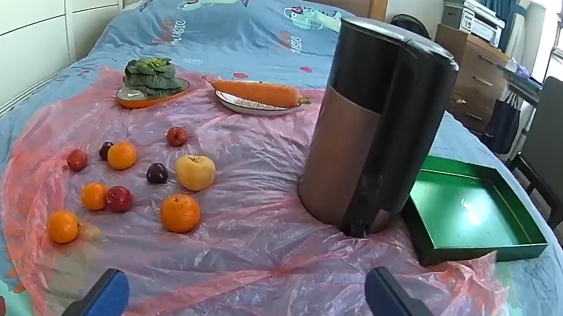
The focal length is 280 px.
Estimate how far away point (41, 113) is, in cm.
47.3
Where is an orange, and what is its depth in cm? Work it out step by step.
Position in the image: (178, 210)
Opposite edges: (160, 213), (200, 213)
Apparent size = 200 − 160 = 40 px
True size ≈ 4.6 cm
Distance from the camera = focal length × true size / apparent size = 280 × 4.6 / 40 = 32.2 cm
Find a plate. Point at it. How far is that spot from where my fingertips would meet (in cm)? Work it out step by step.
Where the fingertips would meet: pixel (249, 265), depth ≈ 12.9 cm
Plate: pixel (236, 104), depth ≈ 53.0 cm
Ahead = object depth − fingertip depth = 53.0 − 12.9 = 40.1 cm
Right of the fingertips ≈ -2.2 cm
Down from the fingertips ≈ -20.2 cm
Total distance = √(ahead² + right² + down²) = √(40.1² + (-2.2)² + (-20.2)²) = 45.0 cm
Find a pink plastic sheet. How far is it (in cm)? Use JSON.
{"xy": [261, 268], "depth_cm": 27.3}
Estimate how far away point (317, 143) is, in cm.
32.4
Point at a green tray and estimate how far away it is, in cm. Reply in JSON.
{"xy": [460, 212], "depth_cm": 35.7}
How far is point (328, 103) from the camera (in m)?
0.290
